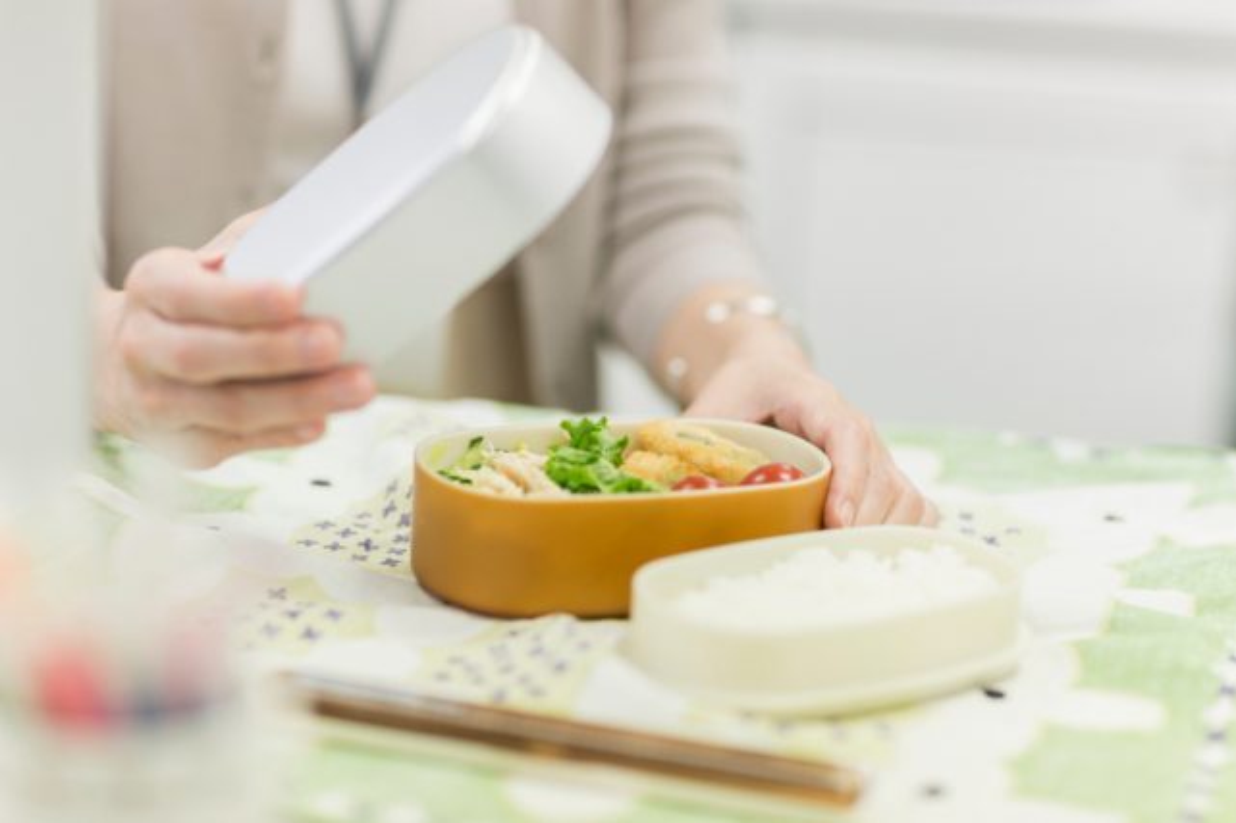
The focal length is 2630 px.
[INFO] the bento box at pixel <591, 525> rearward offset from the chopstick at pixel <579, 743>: 0.13m.
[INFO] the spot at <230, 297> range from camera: 0.94m.
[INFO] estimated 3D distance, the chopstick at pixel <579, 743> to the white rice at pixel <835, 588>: 0.14m.
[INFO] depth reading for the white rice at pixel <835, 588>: 0.96m.
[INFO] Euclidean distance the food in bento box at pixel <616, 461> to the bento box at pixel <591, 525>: 0.07m.
